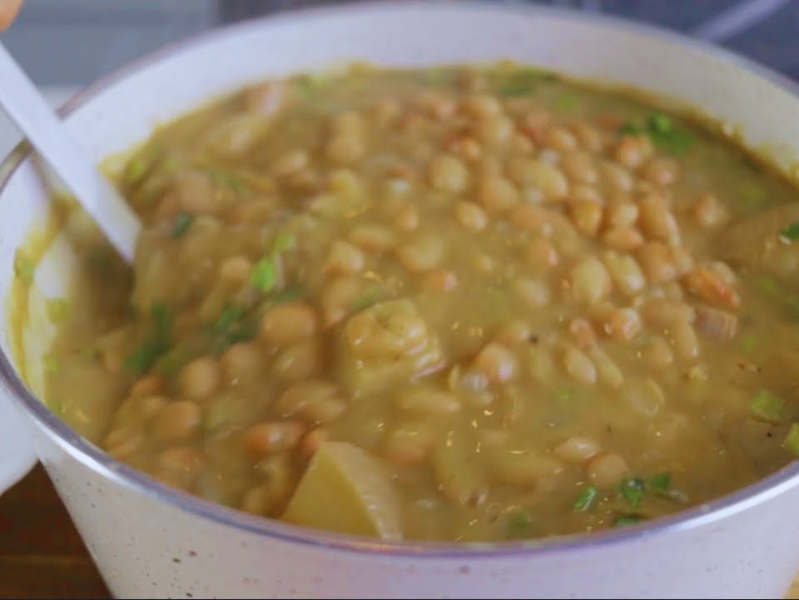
Question: How much distance separates the camera from the spot at 380,191?
Answer: approximately 16.3 in

Question: Find the distance between the cooked bean @ 313,402 and the camera.
Answer: approximately 14.1 in

Question: distance camera the potato chunk @ 346,494
Answer: approximately 12.9 in

Question: How far does the green herb garnish @ 661,133 sit from the potato chunk @ 346,494?
Answer: approximately 7.4 in

Question: Camera distance of the spot at 389,67?
Answer: approximately 19.3 in

Question: Camera distance of the green herb garnish @ 661,133?
Answer: approximately 18.2 in

Question: the spot at 642,295 further than 30 in from cam
(Y/N)
Answer: N

